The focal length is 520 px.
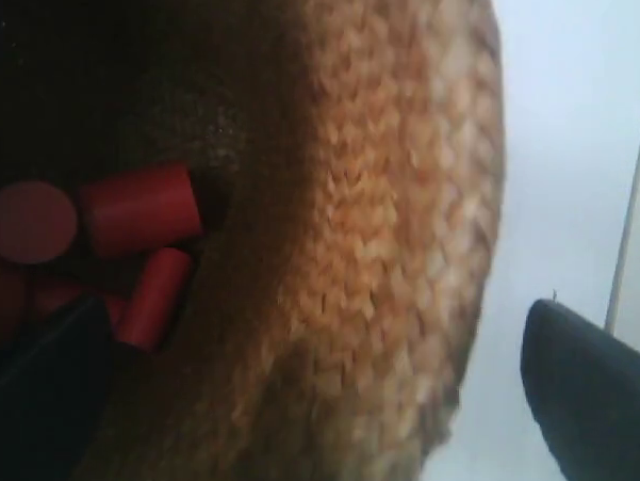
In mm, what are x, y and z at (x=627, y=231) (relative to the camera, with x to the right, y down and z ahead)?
(243, -7, 415)

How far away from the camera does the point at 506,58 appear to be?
0.39 meters

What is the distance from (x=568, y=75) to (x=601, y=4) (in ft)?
0.23

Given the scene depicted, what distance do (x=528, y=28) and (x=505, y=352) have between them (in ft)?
0.80

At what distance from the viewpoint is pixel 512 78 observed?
1.284ft

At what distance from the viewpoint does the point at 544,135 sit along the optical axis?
1.306 feet

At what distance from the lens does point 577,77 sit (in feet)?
1.34

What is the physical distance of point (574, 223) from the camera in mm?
402

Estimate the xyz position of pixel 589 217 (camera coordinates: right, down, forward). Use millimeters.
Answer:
(208, -18, 406)

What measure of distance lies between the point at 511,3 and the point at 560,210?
0.16 m

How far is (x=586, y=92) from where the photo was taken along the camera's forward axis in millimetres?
410

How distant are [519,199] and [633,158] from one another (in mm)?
113

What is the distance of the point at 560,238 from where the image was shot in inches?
15.68

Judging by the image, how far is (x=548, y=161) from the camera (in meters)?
0.40

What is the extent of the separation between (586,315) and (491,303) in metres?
0.08

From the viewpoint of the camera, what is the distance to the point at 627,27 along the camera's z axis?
1.391 feet

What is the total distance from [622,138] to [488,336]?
0.647 ft

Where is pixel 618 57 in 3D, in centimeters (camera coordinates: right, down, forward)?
(24.1, -14.8, 42.0)
